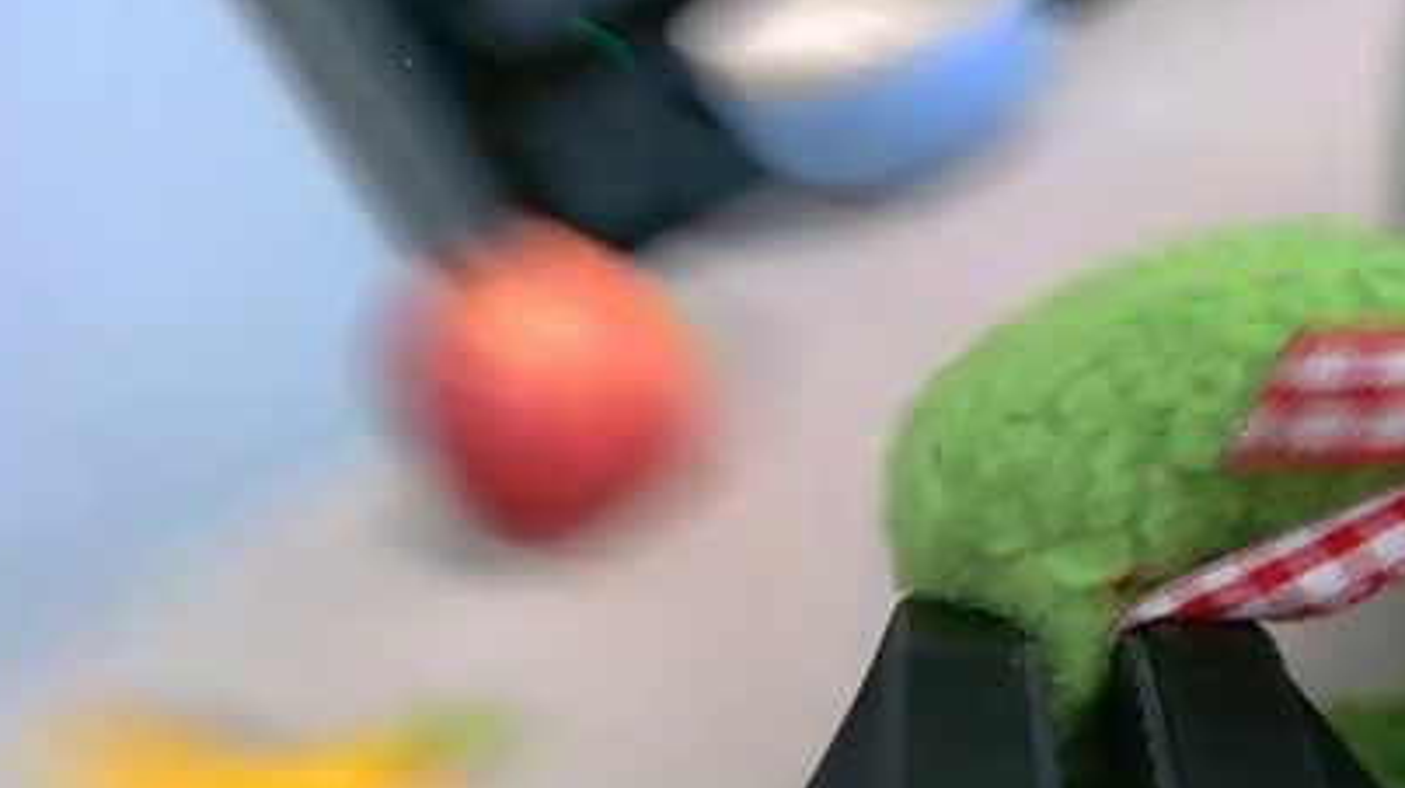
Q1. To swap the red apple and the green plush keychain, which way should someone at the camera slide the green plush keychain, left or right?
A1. Left

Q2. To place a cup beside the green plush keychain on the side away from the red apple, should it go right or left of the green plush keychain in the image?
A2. Right

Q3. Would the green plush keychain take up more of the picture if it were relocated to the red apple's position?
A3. No

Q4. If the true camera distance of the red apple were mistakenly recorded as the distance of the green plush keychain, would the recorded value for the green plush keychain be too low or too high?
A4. Too high

